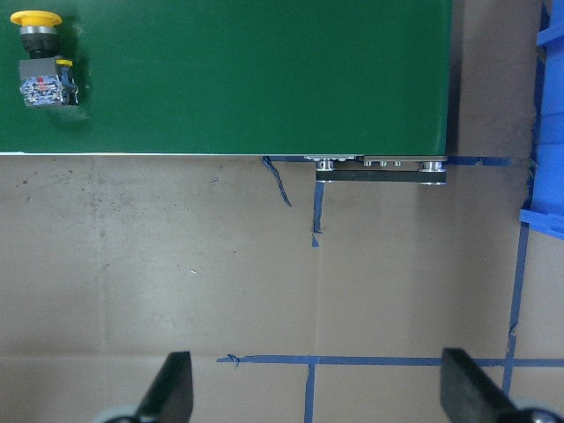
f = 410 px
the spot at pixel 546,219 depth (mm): 415
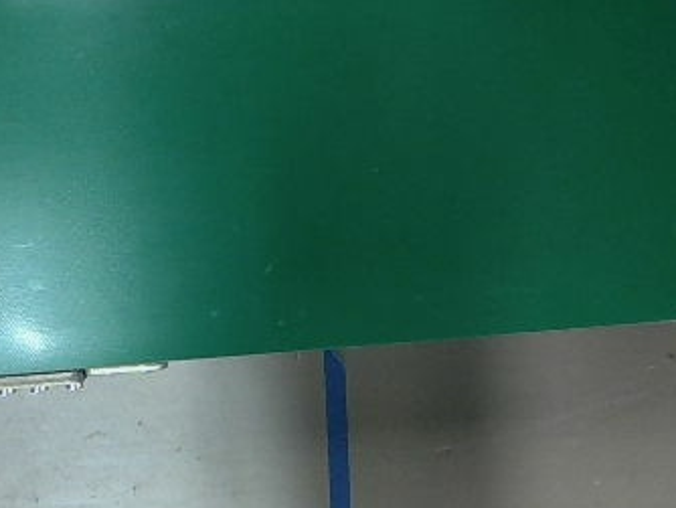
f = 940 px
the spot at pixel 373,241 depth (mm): 379
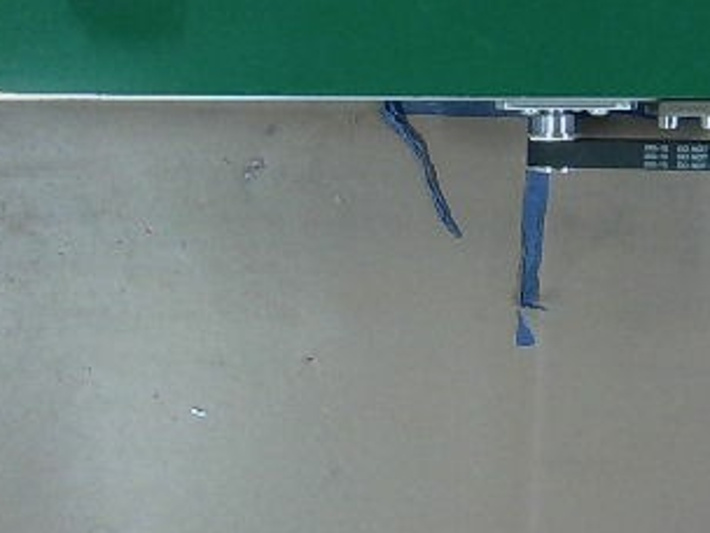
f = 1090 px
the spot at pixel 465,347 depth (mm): 461
